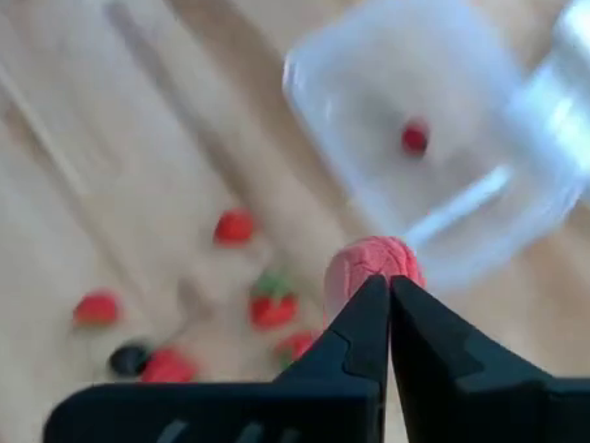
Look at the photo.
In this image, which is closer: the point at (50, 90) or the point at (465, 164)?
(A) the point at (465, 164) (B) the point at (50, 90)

A

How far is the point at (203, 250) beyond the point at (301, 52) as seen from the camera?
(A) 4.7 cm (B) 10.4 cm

A

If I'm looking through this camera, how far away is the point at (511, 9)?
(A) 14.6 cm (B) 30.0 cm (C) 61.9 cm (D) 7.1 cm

B

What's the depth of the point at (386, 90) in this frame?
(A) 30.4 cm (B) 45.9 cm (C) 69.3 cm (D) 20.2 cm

A

